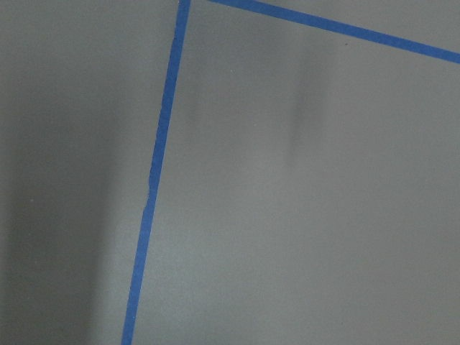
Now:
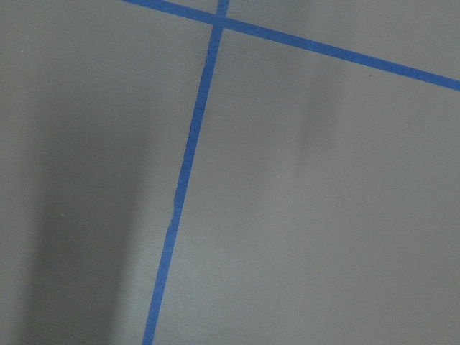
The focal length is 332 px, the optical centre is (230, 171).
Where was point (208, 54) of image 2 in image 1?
[176, 25]
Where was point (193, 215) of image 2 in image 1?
[170, 195]
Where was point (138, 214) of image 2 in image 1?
[112, 197]
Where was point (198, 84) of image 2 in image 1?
[167, 58]
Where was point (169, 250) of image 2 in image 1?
[147, 232]
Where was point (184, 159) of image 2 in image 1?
[157, 138]
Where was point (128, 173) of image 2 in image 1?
[98, 154]
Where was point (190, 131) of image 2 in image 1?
[162, 108]
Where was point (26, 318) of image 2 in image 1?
[1, 308]
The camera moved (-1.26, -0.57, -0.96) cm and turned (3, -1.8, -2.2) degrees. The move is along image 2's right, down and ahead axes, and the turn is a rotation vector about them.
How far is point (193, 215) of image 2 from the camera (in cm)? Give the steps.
Match in image 1: (170, 195)
Lens distortion: small
With the camera's turn undone = (170, 195) rotated by (-3, 1.8, 2.2) degrees = (179, 210)
Parallax in x = 179 - 193 = -14 px
Pixels from centre = 179 - 230 = -51 px
Depth = (focal length · move right - pixels from centre · move ahead) / parallax = (332 · (-1.26) - (-51) · (-0.96)) / (-14) = (-418.32 - 48.96) / (-14) = -467.28 / (-14) = 33.4 cm
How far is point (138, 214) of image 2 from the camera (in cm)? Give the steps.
Match in image 1: (112, 197)
Lens distortion: small
With the camera's turn undone = (112, 197) rotated by (-3, 1.8, 2.2) degrees = (122, 210)
Parallax in x = 122 - 138 = -16 px
Pixels from centre = 122 - 230 = -108 px
Depth = (focal length · move right - pixels from centre · move ahead) / parallax = (332 · (-1.26) - (-108) · (-0.96)) / (-16) = (-418.32 - 103.68) / (-16) = -522 / (-16) = 32.6 cm
